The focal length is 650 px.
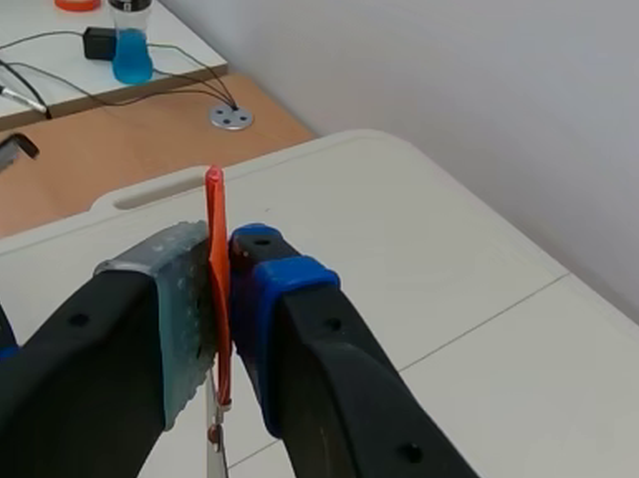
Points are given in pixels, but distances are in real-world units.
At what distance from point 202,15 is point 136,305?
1221 millimetres

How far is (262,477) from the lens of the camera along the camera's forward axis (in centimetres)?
42.4

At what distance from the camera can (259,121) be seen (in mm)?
1082

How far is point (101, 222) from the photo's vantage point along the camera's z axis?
1.842 feet

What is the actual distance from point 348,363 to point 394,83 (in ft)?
2.73

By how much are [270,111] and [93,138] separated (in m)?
0.30

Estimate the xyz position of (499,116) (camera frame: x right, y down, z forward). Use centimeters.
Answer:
(20.7, -14.2, 76.0)

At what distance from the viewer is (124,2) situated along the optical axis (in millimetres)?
998

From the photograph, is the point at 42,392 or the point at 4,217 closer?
the point at 42,392

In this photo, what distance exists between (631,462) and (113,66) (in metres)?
0.97

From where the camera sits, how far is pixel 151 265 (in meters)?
0.10

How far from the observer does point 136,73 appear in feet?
3.60

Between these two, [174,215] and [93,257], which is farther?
[174,215]

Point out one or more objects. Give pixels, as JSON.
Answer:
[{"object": "orange handle", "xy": [217, 275]}]

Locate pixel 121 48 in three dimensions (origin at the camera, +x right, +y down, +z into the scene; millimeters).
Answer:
(-335, -322, 1078)

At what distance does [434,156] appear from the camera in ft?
2.85

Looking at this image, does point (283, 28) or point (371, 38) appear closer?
point (371, 38)

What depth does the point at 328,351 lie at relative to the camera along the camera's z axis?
8.4 cm
